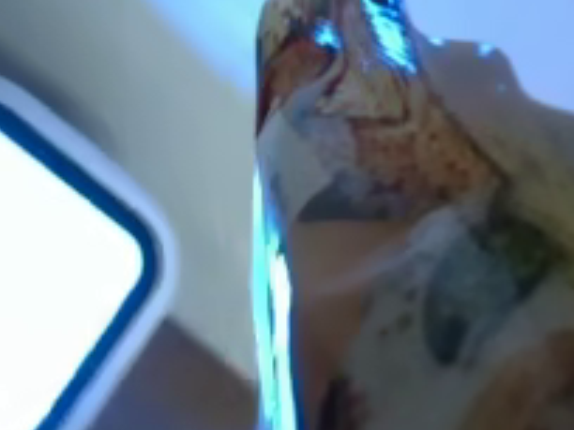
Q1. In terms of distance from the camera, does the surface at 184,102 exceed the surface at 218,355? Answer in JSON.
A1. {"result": false}

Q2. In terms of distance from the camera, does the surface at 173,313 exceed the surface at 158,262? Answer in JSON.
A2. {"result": true}

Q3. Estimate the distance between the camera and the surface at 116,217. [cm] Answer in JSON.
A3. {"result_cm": 25.9}

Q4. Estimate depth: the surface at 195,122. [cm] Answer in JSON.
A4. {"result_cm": 28.5}

